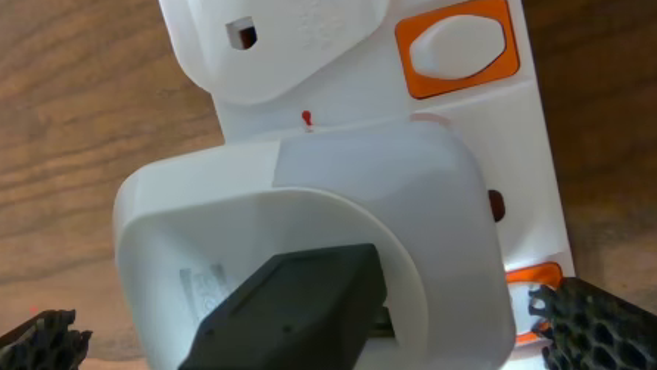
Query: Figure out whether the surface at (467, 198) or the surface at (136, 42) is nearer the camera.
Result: surface at (467, 198)
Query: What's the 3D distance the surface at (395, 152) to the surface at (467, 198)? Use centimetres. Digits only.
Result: 1.2
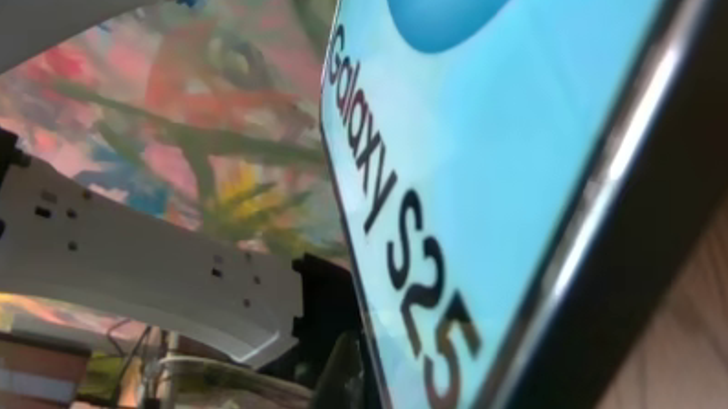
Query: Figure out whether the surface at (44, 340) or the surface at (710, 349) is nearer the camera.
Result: surface at (710, 349)
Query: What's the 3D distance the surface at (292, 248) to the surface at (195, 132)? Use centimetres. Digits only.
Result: 49.1
